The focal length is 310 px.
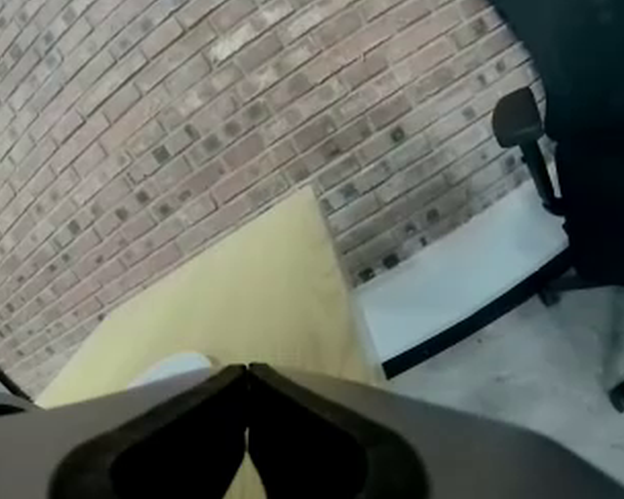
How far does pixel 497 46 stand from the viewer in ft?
2.236

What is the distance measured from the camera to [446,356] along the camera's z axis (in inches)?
38.59

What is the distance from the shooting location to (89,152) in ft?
2.224

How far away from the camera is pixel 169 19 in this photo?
1.870 ft

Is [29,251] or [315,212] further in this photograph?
[29,251]

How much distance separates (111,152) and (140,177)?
4.23 inches

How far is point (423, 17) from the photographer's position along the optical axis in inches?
25.19

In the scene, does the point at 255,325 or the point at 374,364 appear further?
the point at 255,325

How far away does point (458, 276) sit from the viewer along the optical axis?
891mm

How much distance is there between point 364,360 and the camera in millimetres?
179

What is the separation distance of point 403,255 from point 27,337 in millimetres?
1433

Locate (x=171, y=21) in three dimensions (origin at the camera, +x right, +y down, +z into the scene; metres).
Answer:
(-0.322, -0.552, 0.574)

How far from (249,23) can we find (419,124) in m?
0.490

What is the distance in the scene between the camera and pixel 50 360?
3.194ft

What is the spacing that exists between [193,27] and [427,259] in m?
0.876

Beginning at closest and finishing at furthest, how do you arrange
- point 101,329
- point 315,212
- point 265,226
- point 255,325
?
point 255,325
point 315,212
point 265,226
point 101,329

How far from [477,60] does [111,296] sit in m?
1.273

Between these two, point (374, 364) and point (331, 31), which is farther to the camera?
point (331, 31)

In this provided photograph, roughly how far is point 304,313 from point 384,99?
0.653 meters

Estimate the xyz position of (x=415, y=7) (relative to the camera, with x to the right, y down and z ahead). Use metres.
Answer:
(0.282, -0.576, 0.628)

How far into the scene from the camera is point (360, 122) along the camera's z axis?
2.407 feet

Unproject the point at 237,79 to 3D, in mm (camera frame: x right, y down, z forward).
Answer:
(-169, -409, 657)

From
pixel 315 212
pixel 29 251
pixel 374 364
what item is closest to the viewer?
pixel 374 364
